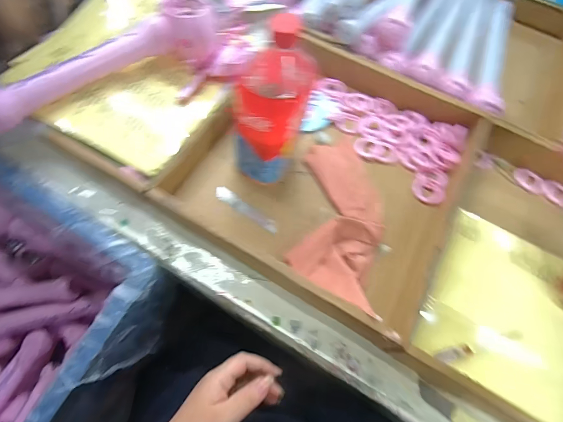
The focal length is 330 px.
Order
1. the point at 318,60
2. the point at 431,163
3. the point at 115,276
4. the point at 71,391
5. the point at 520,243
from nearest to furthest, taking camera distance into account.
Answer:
the point at 71,391, the point at 115,276, the point at 520,243, the point at 431,163, the point at 318,60

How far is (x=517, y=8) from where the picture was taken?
0.70 meters

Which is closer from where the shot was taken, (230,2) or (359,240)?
(359,240)

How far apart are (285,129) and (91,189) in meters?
0.28

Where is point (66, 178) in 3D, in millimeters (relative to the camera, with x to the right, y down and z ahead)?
(-293, -45, 423)

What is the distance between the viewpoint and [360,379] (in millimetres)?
396

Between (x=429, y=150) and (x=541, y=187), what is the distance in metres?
0.17

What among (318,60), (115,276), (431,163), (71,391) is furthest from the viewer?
(318,60)

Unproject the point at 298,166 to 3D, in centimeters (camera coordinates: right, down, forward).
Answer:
(2.4, -6.5, 49.6)

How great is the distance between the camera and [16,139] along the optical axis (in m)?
0.43

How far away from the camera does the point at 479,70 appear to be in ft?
1.93

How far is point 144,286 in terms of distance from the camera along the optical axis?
38.4 centimetres

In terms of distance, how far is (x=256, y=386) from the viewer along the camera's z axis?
0.33 meters

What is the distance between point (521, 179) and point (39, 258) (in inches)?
34.42

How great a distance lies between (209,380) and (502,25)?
30.51 inches

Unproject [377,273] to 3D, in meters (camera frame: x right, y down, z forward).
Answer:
(0.123, 0.082, 0.447)

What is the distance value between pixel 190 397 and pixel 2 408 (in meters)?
0.48

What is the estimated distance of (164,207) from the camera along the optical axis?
39.3 cm

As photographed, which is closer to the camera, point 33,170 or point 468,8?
point 33,170

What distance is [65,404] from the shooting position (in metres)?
0.33

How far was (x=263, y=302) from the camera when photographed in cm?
41.8

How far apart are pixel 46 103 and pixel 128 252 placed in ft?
0.74
